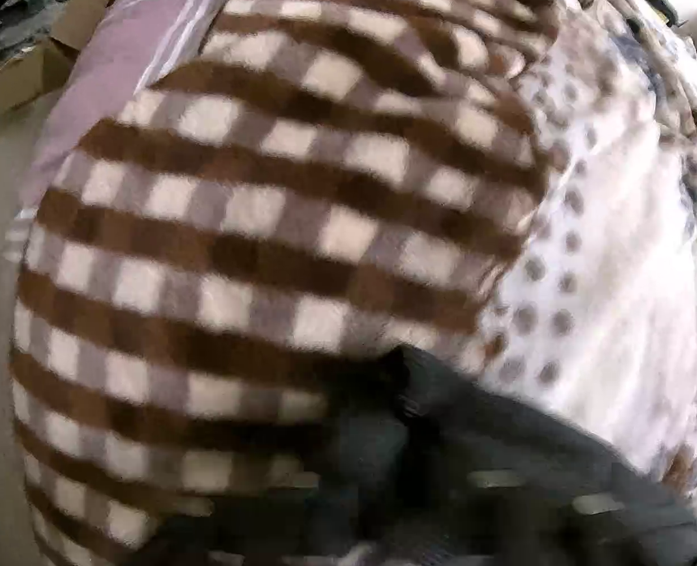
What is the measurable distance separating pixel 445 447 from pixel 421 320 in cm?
3.8

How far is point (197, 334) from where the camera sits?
0.295ft

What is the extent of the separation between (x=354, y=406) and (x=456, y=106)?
0.11 meters

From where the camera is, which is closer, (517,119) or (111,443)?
(111,443)

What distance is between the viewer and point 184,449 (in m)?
0.09

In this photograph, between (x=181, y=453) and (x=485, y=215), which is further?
(x=485, y=215)

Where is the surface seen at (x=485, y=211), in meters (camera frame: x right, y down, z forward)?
(0.044, -0.024, 0.106)

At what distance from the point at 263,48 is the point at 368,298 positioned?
9.5 centimetres

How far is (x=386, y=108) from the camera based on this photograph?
0.11m

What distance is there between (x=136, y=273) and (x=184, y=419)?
44 millimetres

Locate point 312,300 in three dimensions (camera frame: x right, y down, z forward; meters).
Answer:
(-0.010, 0.005, 0.096)

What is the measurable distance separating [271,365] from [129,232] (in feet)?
0.19

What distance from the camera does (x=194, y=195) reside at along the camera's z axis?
0.09m

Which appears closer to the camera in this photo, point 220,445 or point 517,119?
point 220,445

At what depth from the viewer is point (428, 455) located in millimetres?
86

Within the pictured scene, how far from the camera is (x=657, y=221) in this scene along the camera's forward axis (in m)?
0.13

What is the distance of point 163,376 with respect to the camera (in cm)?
8.7

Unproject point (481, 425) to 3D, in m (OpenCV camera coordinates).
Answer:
(0.039, 0.042, 0.092)

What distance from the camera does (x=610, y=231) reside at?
0.12 metres

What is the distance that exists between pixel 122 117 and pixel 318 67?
0.225 feet

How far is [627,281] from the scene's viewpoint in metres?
0.12
